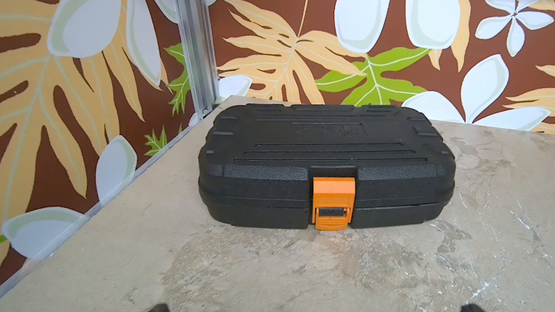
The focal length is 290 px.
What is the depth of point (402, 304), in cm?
22.1
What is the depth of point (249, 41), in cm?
49.6
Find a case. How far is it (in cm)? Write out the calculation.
Location: (273, 146)
Edges: (199, 165), (454, 168)
Span in the image = √((454 - 199)² + (168 - 165)²) = 255 px
True span ≈ 22.6 cm
Depth = focal length × true span / span in the image = 290 × 22.6 / 255 = 25.7 cm
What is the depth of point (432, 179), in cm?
25.3
